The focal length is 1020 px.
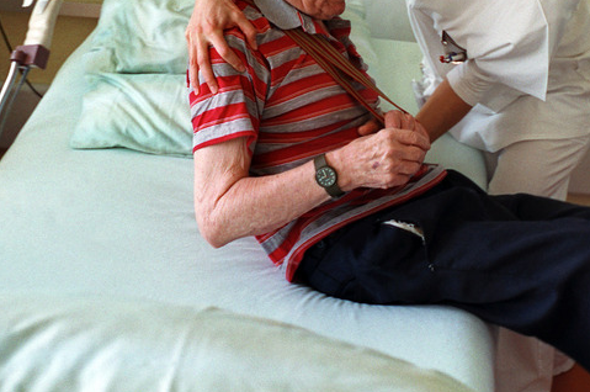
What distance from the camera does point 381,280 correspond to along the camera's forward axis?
1631mm

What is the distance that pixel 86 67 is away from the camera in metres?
2.46

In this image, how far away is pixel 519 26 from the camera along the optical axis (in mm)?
1842

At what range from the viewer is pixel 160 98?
2191mm

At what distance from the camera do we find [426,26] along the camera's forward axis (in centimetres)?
203

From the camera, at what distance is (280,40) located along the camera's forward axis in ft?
5.44

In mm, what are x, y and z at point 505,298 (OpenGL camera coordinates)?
(330, -161, -1598)

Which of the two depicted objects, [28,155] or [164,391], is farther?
[28,155]

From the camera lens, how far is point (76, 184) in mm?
2007

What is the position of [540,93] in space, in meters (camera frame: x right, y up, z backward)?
(0.47, 0.20, -1.94)

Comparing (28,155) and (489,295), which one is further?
(28,155)

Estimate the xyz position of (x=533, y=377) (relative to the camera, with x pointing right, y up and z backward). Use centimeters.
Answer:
(47, -36, -202)

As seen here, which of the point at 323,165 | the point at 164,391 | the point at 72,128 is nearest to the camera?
the point at 164,391

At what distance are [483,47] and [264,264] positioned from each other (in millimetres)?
587

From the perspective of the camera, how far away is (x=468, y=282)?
5.28 feet

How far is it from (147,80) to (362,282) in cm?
84

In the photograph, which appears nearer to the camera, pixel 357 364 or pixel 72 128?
pixel 357 364

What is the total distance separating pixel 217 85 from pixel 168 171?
562 mm

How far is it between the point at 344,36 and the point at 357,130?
0.67 ft

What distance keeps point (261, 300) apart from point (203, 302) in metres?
0.09

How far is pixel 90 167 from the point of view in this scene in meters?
2.08

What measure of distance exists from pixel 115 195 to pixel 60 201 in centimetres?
10

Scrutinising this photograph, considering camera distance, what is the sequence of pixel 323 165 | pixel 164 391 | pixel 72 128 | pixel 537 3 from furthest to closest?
pixel 72 128, pixel 537 3, pixel 323 165, pixel 164 391
